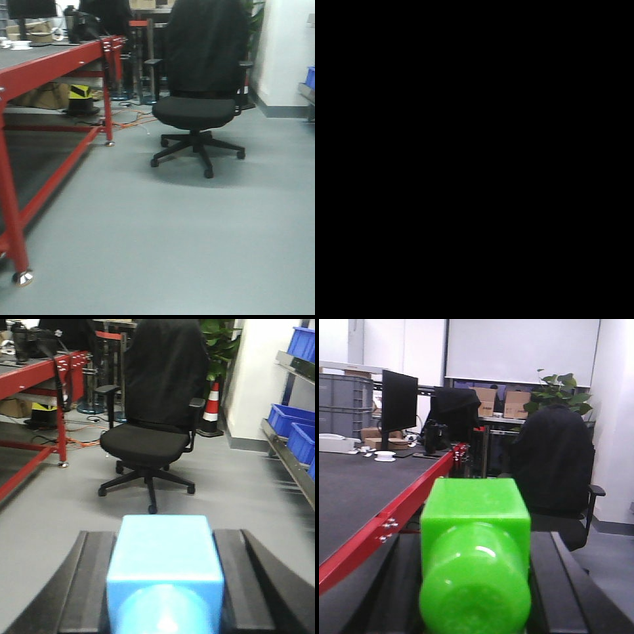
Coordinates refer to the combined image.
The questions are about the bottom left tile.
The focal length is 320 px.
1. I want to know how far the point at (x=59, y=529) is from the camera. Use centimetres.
It's roughly 171.9 cm from the lens.
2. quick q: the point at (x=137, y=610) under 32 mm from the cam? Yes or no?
No.
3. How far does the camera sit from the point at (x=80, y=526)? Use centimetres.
175.8 cm from the camera.
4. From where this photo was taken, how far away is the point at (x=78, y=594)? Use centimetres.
8.2 cm or so.
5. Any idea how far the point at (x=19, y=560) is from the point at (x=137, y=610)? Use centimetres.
The distance is about 160.1 cm.
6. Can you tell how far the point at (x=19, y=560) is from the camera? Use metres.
Around 1.513 m.
